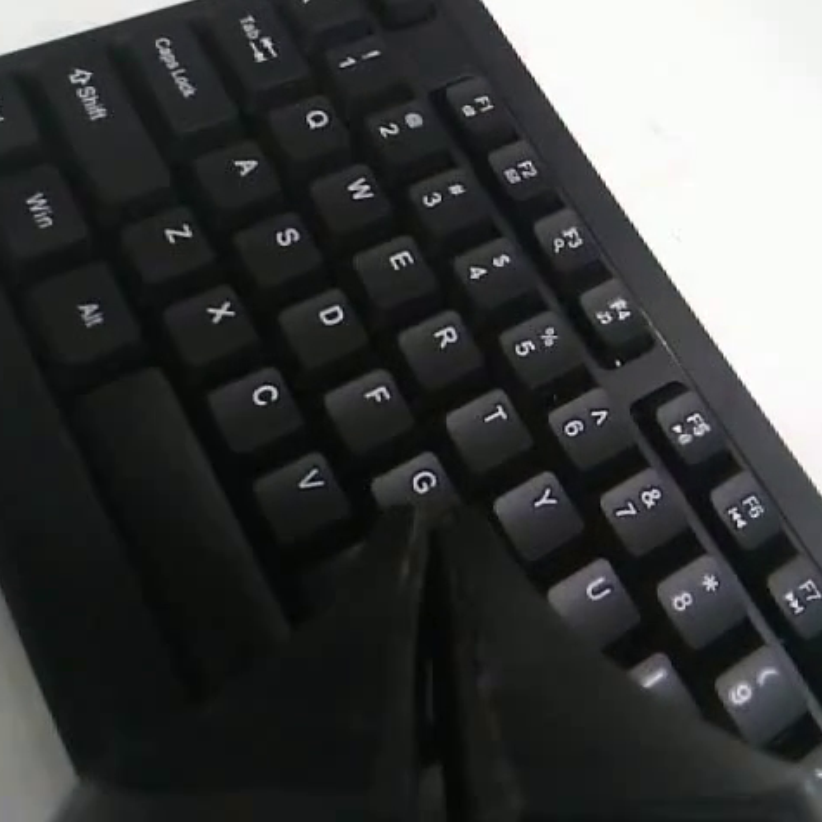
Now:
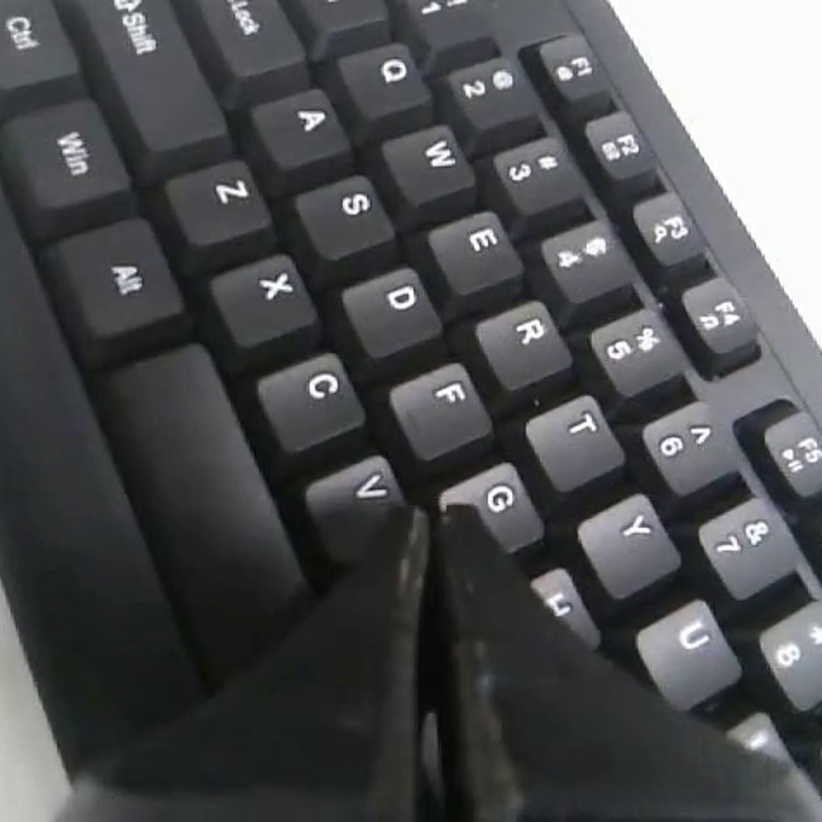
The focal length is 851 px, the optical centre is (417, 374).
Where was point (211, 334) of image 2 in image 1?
[165, 357]
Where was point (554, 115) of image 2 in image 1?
[461, 146]
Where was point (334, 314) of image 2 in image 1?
[272, 332]
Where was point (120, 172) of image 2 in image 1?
[80, 223]
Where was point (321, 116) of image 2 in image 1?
[254, 163]
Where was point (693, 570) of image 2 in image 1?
[595, 532]
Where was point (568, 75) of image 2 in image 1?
[472, 112]
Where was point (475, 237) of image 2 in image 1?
[394, 259]
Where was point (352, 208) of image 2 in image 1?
[284, 240]
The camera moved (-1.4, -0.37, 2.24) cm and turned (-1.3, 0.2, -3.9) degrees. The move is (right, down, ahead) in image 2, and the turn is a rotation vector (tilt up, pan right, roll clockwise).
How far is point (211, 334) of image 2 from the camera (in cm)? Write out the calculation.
In image 1: (165, 357)
Lens distortion: small
With the camera's turn undone = (165, 357) rotated by (1.3, -0.2, 3.9) degrees = (164, 320)
Disparity in x = 164 − 211 = -47 px
Pixels from centre = 164 − 417 = -253 px
Depth = (focal length × move right − pixels from centre × move ahead) / disparity = (851 × (-1.4) − (-253) × 2.24) / (-47) = (-1191.4 − (-566.72)) / (-47) = -624.68 / (-47) = 13.3 cm
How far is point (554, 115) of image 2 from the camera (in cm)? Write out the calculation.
In image 1: (461, 146)
Lens distortion: small
With the camera's turn undone = (461, 146) rotated by (1.3, -0.2, 3.9) degrees = (474, 129)
Disparity in x = 474 − 554 = -80 px
Pixels from centre = 474 − 417 = 57 px
Depth = (focal length × move right − pixels from centre × move ahead) / disparity = (851 × (-1.4) − 57 × 2.24) / (-80) = (-1191.4 − 127.68) / (-80) = -1319.08 / (-80) = 16.5 cm
